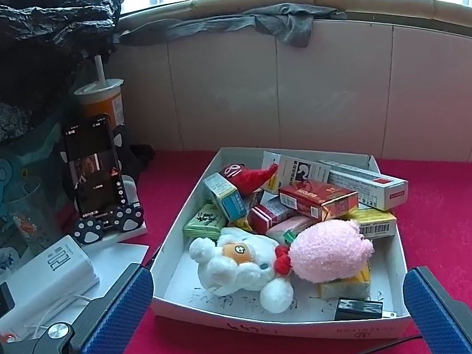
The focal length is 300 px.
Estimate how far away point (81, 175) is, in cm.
35.1
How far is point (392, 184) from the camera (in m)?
0.335
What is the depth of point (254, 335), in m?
0.263
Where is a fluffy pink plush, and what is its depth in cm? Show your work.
Pixel: (331, 252)
Opposite edges: (289, 258), (372, 243)
Apparent span = √((372 − 289)² + (258 − 243)²) = 84 px
Real span ≈ 7.9 cm
Distance from the camera = focal length × real span / apparent span = 300 × 7.9 / 84 = 28.2 cm
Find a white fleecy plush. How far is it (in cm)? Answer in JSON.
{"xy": [231, 262], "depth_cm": 26.1}
